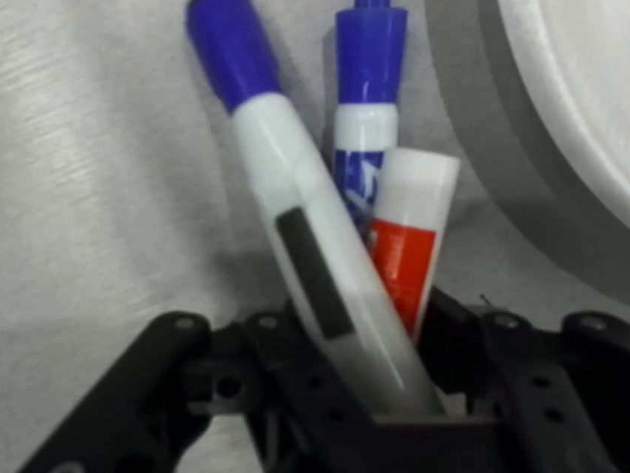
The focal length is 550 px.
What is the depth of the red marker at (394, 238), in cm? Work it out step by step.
Actual size ≈ 1.6 cm
Opposite edges: (370, 233), (438, 249)
Size in the image = √((438 − 370)² + (249 − 233)²) = 70 px
Depth = focal length × actual size / size in the image = 550 × 1.6 / 70 = 12.6 cm
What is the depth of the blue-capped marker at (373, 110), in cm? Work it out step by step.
Actual size ≈ 1.5 cm
Opposite edges: (336, 110), (397, 111)
Size in the image = √((397 − 336)² + (111 − 110)²) = 61 px
Depth = focal length × actual size / size in the image = 550 × 1.5 / 61 = 13.5 cm
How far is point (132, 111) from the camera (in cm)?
15.7
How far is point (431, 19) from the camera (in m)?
0.151
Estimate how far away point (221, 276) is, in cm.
16.9
